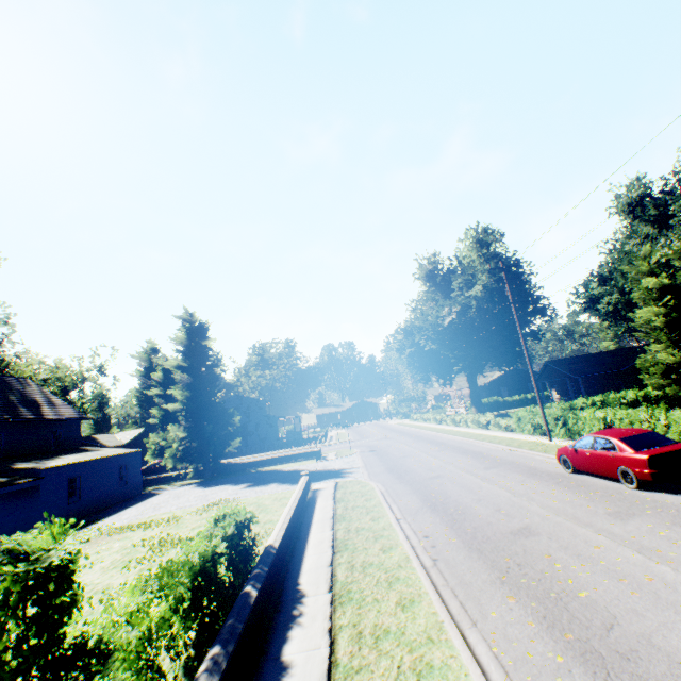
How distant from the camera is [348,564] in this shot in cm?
859

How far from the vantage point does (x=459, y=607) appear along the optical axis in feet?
20.8

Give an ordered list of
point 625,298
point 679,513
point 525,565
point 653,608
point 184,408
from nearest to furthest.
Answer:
point 653,608
point 525,565
point 679,513
point 184,408
point 625,298

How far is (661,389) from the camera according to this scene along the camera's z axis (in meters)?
25.2

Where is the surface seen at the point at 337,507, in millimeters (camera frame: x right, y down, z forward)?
(-109, 6839, 13984)

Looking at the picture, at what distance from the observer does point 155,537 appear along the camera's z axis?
14.2 m

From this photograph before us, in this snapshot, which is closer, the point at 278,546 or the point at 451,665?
the point at 451,665

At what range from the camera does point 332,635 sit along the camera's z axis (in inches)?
234

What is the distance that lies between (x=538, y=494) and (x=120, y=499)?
28.1 m

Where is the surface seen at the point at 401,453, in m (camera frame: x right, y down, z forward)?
(4.69, 8.69, 26.11)

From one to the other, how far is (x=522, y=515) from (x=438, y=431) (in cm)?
2817

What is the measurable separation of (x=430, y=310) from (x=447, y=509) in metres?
37.6

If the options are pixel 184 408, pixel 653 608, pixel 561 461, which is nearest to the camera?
pixel 653 608

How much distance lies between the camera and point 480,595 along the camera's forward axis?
6.60m

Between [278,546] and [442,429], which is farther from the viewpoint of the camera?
[442,429]

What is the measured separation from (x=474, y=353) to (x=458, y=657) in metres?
41.8

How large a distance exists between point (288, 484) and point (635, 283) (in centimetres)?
2999

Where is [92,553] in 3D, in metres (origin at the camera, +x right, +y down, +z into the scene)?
(-9.81, 8.42, 13.45)

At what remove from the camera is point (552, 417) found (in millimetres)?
21453

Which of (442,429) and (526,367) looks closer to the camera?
(442,429)

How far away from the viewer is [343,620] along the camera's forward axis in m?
6.31

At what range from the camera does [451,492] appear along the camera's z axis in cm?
1381

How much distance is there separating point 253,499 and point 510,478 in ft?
42.4
